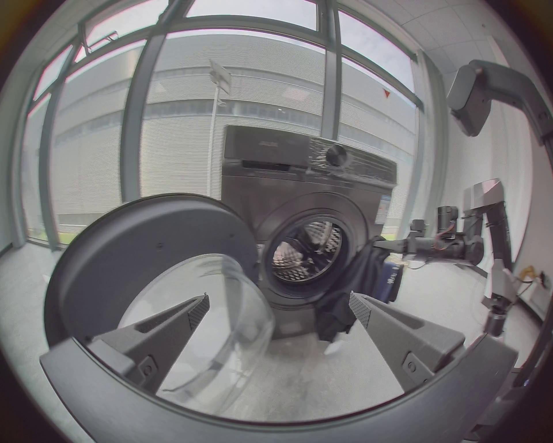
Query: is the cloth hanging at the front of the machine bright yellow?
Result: no, it's dark, nearly black
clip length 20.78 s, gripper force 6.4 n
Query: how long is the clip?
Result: the clip is 20.78 s long.
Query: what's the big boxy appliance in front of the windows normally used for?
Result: washing clothes
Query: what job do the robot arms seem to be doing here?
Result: they seem to be loading or unloading dark clothing at a front-loading washer.
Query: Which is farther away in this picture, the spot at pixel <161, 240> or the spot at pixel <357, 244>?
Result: The spot at pixel <357, 244>.
